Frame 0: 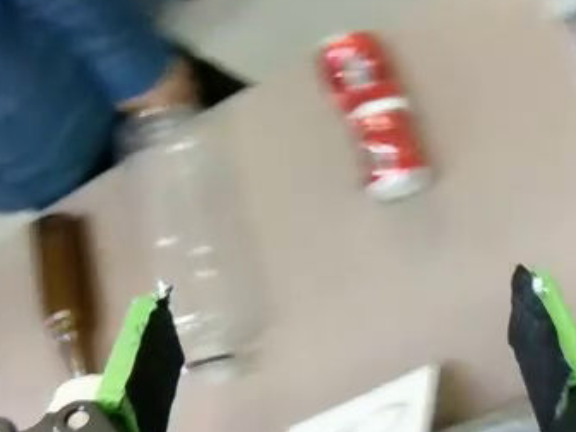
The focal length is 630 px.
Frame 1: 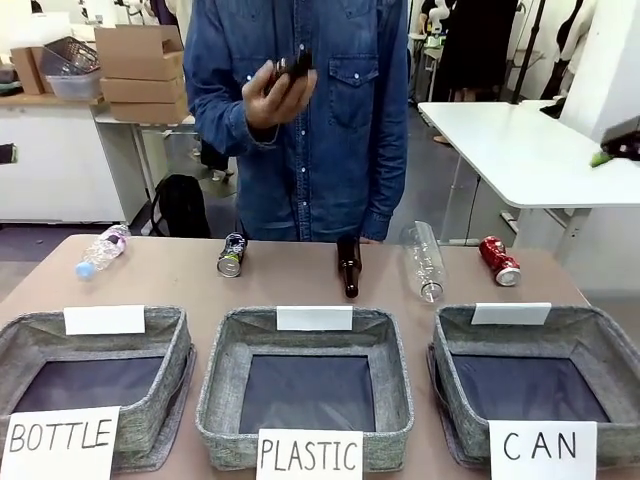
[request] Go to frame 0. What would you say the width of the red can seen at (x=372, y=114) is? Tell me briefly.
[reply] 4.1 cm
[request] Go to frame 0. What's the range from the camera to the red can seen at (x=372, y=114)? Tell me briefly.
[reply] About 46.0 cm from the camera.
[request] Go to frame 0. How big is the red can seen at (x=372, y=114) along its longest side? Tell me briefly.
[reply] around 7.3 cm
